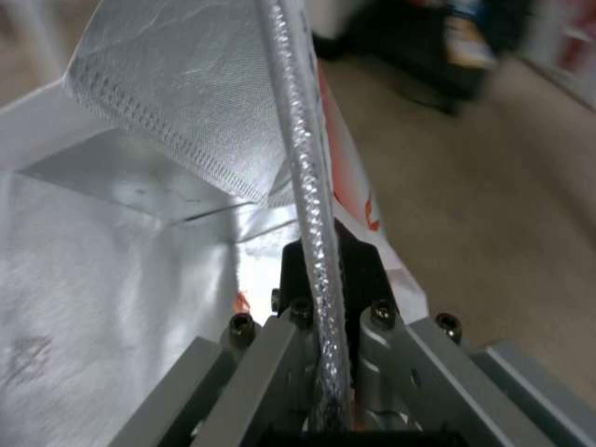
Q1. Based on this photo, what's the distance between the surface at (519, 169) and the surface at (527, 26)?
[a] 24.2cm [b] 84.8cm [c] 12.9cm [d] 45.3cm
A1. [d] 45.3cm

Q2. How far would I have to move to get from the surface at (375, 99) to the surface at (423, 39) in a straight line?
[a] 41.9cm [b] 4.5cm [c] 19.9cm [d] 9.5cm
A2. [c] 19.9cm

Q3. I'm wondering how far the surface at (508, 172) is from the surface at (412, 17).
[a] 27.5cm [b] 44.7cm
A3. [b] 44.7cm

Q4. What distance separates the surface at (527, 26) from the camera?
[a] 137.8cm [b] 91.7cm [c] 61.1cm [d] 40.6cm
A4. [b] 91.7cm

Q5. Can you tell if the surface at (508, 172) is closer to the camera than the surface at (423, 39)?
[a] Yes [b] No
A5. [a] Yes

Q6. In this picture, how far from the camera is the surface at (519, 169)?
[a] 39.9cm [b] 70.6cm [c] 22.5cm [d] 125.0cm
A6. [b] 70.6cm

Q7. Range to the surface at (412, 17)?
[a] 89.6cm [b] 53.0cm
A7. [a] 89.6cm

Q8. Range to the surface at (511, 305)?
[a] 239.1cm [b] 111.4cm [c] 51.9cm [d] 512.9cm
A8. [c] 51.9cm

